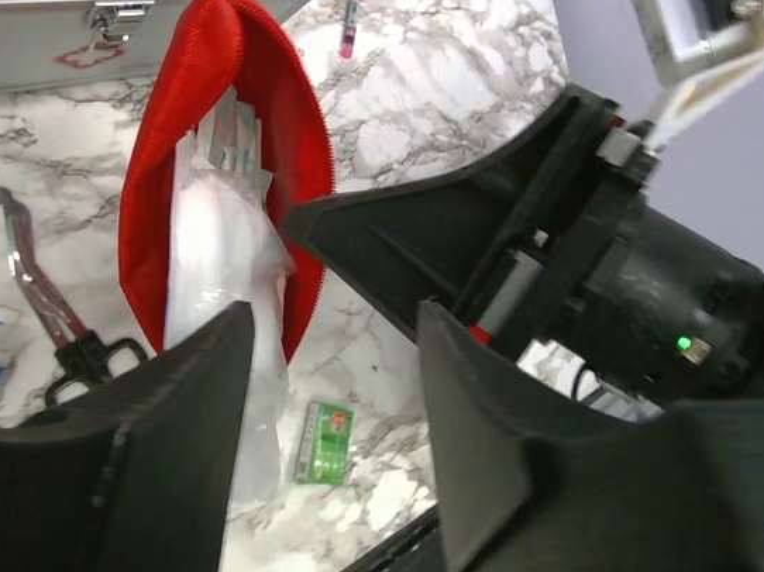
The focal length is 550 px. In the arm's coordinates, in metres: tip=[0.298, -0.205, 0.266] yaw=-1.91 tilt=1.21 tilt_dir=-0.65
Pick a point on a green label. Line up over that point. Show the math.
Green label: pixel (323, 458)
Where the gripper would land: (95, 344)
Error right in the image ≈ 0.165 m
Error up in the image ≈ -0.079 m
Image right, in the arm's axes = (cos(yaw), sin(yaw)) = (cos(-1.91), sin(-1.91)) = (-0.333, -0.943)
Image up, in the arm's axes = (-sin(yaw), cos(yaw)) = (0.943, -0.333)
Move = error right × image right + error up × image up = 0.165 × (-0.333, -0.943) + (-0.079) × (0.943, -0.333) = (-0.129, -0.129) m
Target = tip + move = (0.298, -0.205) + (-0.129, -0.129) = (0.169, -0.334) m
Length of the move = √((-0.129)² + (-0.129)²) = 0.182 m
Lined up before moving (within 0.02 m)? 0.182 ≥ 0.02, so no
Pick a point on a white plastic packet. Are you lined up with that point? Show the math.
White plastic packet: pixel (230, 257)
Where the gripper would land: (95, 344)
Error right in the image ≈ 0.001 m
Error up in the image ≈ 0.026 m
Image right, in the arm's axes = (cos(yaw), sin(yaw)) = (cos(-1.91), sin(-1.91)) = (-0.333, -0.943)
Image up, in the arm's axes = (-sin(yaw), cos(yaw)) = (0.943, -0.333)
Move = error right × image right + error up × image up = 0.001 × (-0.333, -0.943) + 0.026 × (0.943, -0.333) = (0.024, -0.010) m
Target = tip + move = (0.298, -0.205) + (0.024, -0.010) = (0.322, -0.215) m
Length of the move = √(0.024² + (-0.010)²) = 0.026 m
Lined up (within 0.02 m)? 0.026 ≥ 0.02, so no
